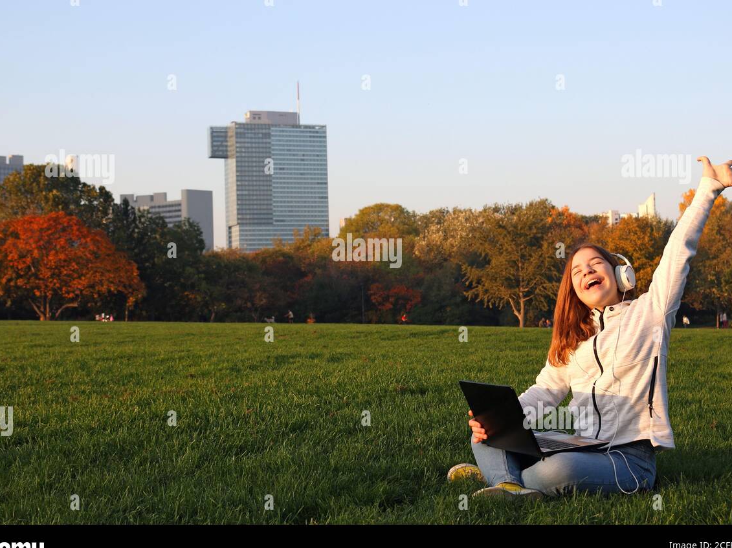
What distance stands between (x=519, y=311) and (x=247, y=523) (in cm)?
4298

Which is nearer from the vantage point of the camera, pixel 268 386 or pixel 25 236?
pixel 268 386

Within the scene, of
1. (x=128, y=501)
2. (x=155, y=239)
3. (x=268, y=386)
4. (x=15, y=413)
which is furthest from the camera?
(x=155, y=239)

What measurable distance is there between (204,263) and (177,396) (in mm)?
40445

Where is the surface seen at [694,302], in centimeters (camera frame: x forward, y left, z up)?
(4842, -2208, -190)

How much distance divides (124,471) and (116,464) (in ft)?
0.58

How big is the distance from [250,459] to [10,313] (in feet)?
137

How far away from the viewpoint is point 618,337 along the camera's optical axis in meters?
4.16

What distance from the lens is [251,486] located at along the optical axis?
13.7ft

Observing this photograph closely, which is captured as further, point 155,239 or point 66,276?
point 155,239

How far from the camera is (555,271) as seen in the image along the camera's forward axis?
42582 mm

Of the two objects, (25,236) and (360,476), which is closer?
(360,476)

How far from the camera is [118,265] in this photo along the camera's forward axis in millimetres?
38963

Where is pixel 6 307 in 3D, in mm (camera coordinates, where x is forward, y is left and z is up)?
(40668, 20311, -1884)

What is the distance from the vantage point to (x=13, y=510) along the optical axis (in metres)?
3.80

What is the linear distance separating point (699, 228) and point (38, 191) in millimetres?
47113

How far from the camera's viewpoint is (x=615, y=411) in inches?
164

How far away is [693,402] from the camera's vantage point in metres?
7.23

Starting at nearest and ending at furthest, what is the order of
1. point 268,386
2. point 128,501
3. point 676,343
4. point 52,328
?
1. point 128,501
2. point 268,386
3. point 676,343
4. point 52,328

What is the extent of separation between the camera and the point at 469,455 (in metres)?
5.04

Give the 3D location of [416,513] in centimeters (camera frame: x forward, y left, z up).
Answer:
(372, -26, -124)

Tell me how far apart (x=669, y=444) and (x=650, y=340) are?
1.92ft
